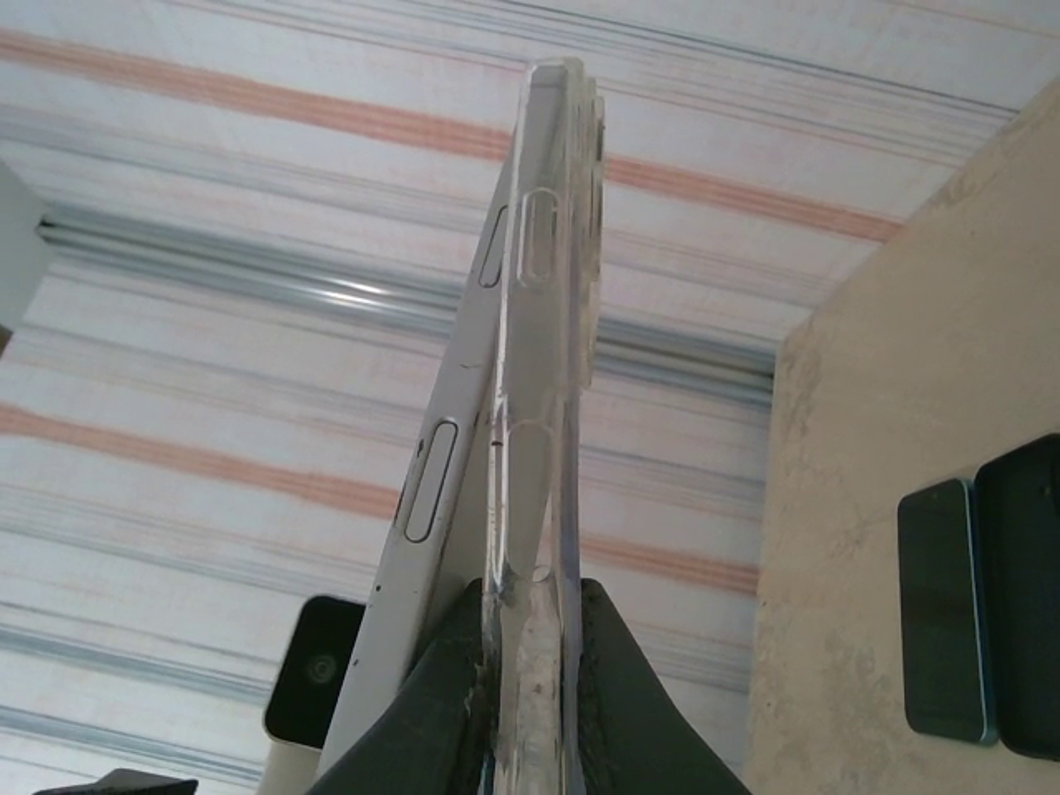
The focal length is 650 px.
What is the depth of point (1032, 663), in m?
0.320
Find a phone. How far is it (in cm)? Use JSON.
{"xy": [944, 613], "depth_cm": 38.2}
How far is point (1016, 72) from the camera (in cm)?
40.2
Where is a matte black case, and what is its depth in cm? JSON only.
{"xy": [1017, 501], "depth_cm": 35.0}
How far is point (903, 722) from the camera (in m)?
0.412
